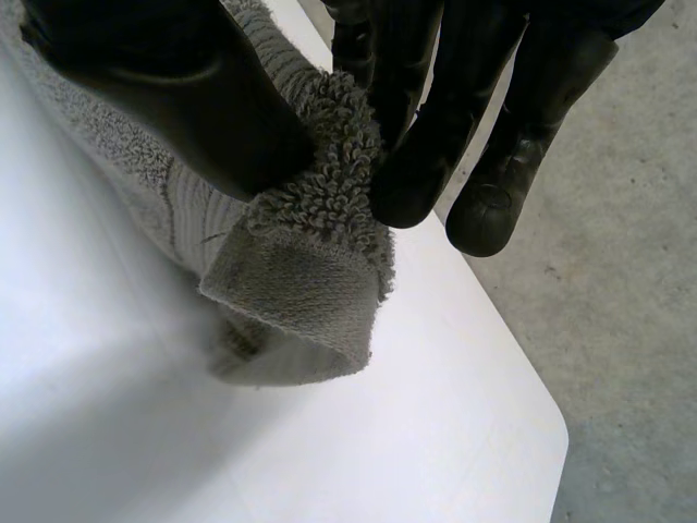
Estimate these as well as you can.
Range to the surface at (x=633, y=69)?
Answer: 55.1 centimeters.
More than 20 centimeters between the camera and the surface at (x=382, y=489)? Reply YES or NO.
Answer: YES.
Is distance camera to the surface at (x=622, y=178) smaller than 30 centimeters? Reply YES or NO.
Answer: NO.
